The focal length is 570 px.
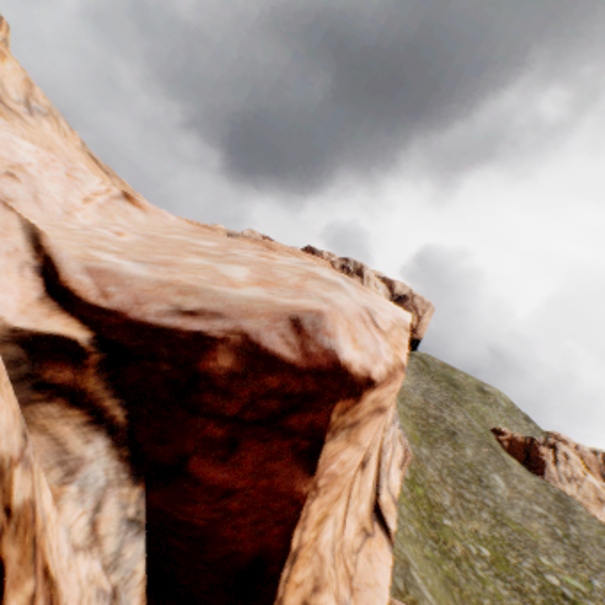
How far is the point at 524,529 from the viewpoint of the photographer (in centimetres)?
5475

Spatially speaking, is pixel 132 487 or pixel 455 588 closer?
pixel 132 487

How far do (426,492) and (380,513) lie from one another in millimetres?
41299

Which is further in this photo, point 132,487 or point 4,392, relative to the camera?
point 132,487

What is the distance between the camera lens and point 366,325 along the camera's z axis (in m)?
7.39

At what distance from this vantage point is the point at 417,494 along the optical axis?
48468 millimetres

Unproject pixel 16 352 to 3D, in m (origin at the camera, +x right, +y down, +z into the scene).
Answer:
(-2.94, 0.52, 5.51)

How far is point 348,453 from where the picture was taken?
7.07 m

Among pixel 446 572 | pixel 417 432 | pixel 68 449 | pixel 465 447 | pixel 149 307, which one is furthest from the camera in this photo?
pixel 465 447

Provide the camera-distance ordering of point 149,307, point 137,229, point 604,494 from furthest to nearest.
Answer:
point 604,494
point 137,229
point 149,307

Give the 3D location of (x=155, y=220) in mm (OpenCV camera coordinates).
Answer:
(-3052, -1632, 11539)

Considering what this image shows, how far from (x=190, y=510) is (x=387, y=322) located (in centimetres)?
376

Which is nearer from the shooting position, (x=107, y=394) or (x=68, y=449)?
(x=68, y=449)

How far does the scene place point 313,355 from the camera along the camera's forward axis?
642cm

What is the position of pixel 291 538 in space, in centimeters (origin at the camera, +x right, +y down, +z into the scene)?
(-14, 290, 673)

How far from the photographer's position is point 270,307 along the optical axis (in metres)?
6.66

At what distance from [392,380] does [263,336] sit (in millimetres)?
1785

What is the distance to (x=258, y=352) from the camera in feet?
20.7

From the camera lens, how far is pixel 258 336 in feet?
21.0

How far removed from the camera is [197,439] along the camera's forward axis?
6225mm

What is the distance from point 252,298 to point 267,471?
2.01m

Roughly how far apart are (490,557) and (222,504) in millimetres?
46125

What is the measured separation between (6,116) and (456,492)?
2096 inches
